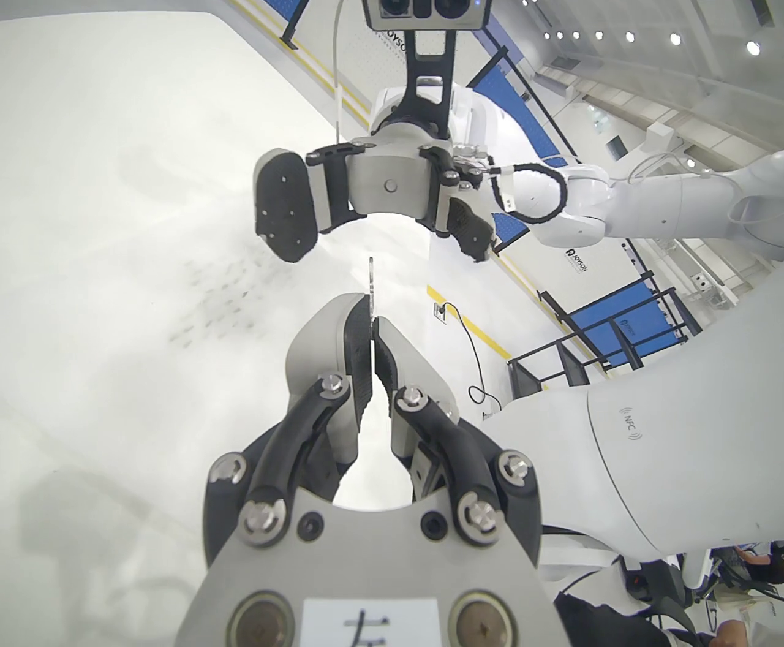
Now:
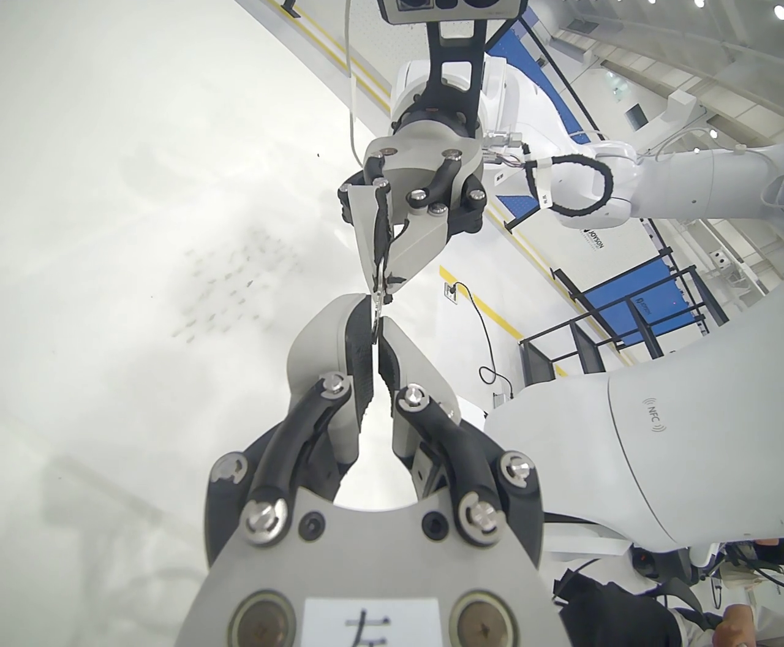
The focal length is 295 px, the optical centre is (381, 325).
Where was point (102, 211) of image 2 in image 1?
[108, 221]
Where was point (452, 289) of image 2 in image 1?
[441, 309]
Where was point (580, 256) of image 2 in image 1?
[565, 279]
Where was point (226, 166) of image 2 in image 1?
[226, 185]
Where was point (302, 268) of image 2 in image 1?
[296, 282]
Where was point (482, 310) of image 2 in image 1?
[471, 331]
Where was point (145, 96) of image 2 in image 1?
[152, 118]
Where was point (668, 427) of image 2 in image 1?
[644, 436]
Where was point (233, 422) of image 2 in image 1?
[225, 425]
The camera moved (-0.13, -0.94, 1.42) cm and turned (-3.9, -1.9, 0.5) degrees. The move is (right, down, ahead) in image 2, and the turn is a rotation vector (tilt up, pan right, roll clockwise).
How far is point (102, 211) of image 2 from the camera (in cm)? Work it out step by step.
Match in image 1: (108, 221)
Lens distortion: too large to triangulate
Depth by eye ≈ 20.6 cm
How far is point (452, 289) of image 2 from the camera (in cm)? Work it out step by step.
Match in image 1: (441, 309)
Lens distortion: small
With the camera's turn undone = (441, 309) rotated by (3.9, 1.9, -0.5) degrees = (451, 288)
Parallax in x = 451 - 452 = -1 px, too small to triangulate
Depth by eye ≈ 214.6 cm
